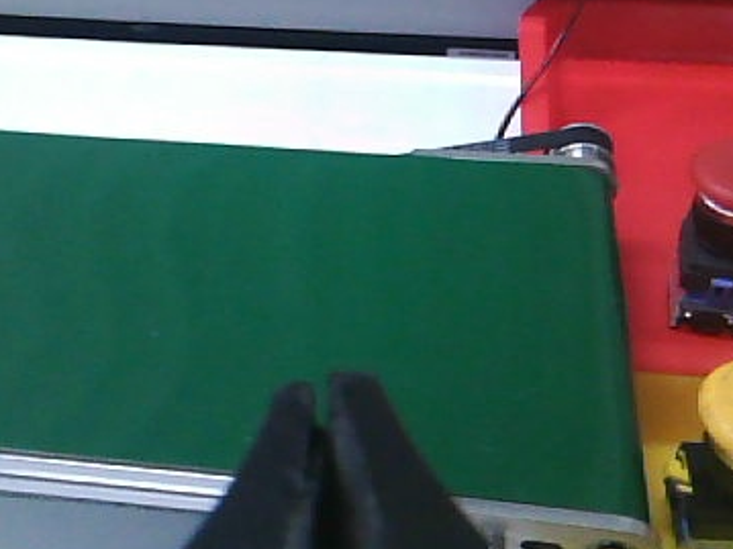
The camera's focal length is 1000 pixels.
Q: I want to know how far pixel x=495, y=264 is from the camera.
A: It's roughly 0.360 meters from the lens.
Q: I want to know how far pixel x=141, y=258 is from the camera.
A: It's roughly 0.362 meters from the lens.
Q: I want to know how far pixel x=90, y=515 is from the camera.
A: It's roughly 0.330 meters from the lens.
